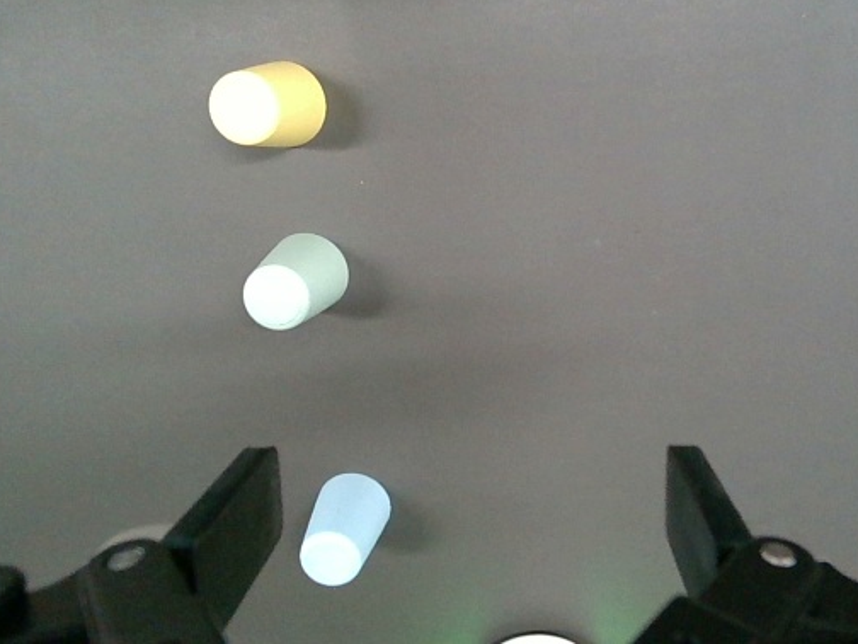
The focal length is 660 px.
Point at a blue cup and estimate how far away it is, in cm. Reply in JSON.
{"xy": [344, 529], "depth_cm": 60.1}
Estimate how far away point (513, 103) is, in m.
0.584
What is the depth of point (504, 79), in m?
0.579
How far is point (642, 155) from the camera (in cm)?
59.0
